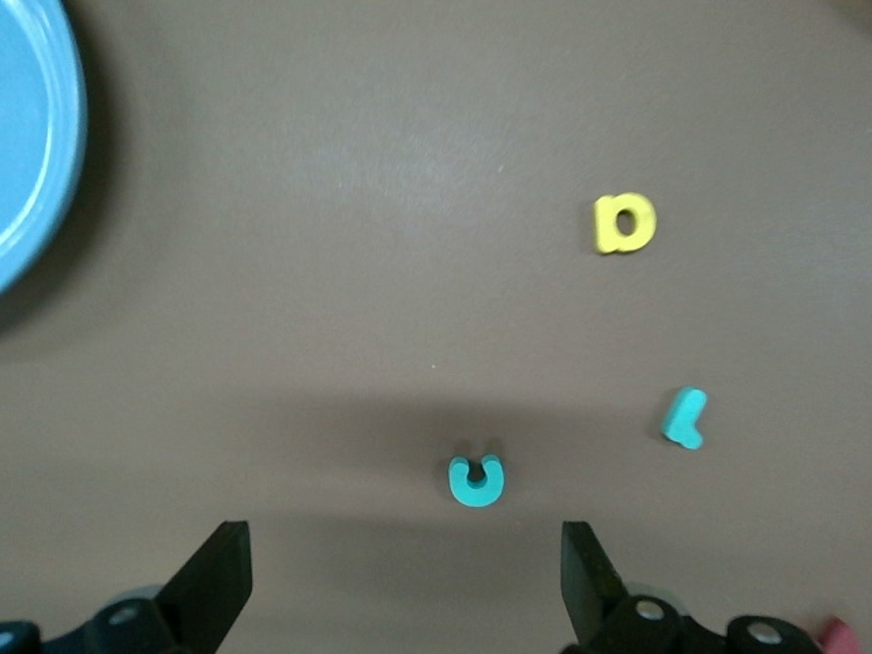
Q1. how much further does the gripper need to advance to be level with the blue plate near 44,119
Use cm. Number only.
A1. 6.3

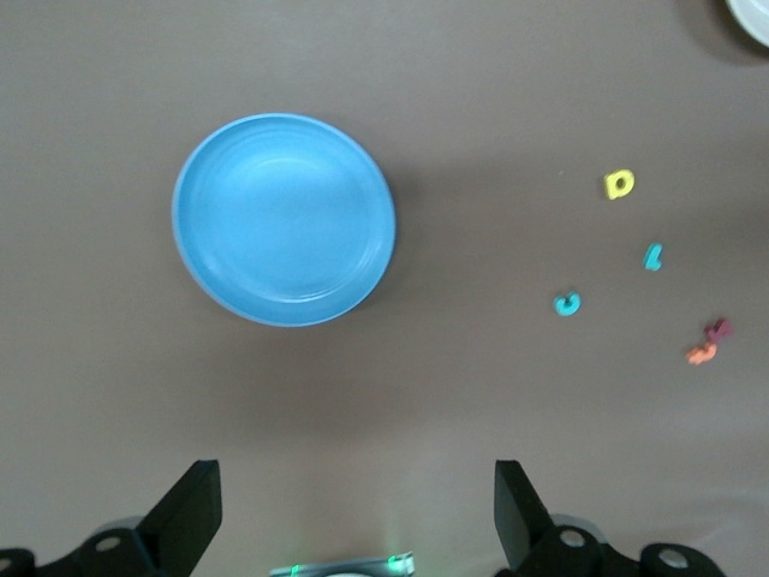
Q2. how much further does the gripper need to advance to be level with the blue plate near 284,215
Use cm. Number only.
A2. 28.1

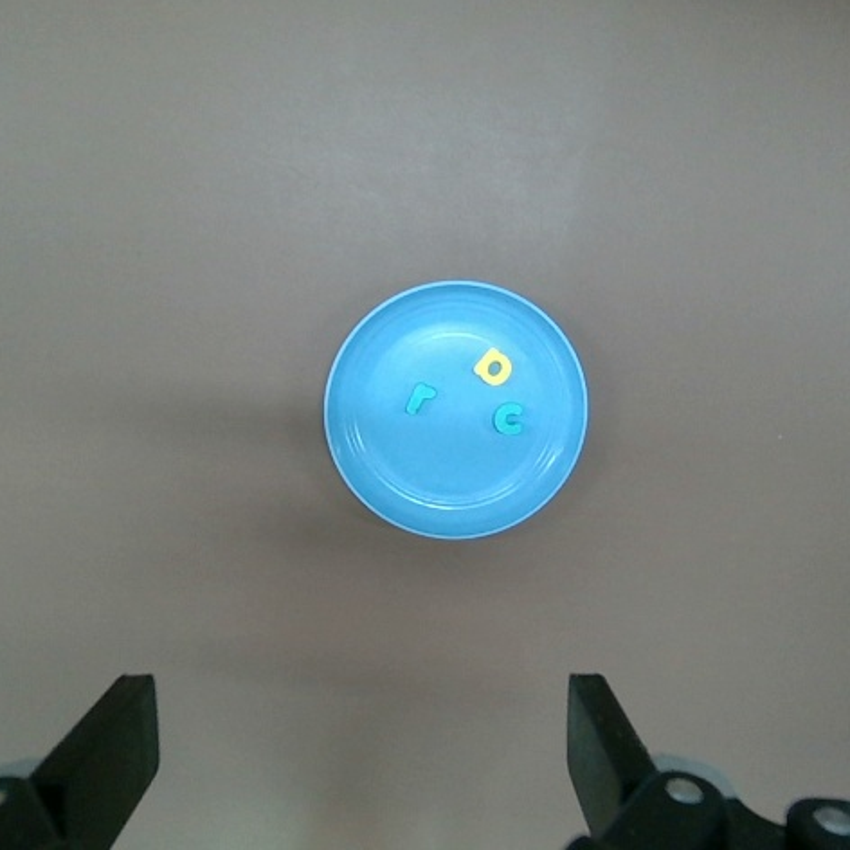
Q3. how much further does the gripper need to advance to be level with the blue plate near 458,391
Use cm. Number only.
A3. 38.0

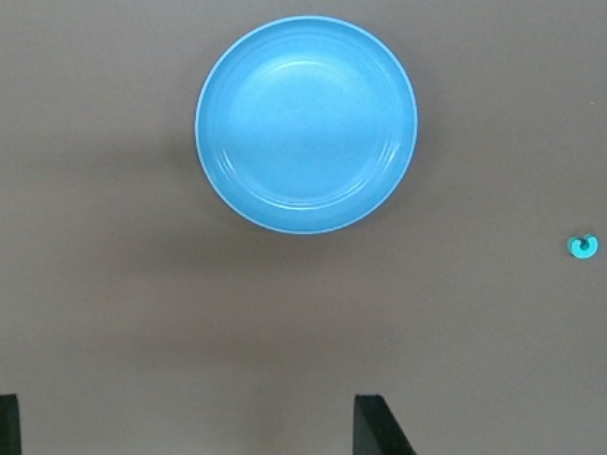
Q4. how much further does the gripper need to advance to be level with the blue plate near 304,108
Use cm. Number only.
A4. 36.5

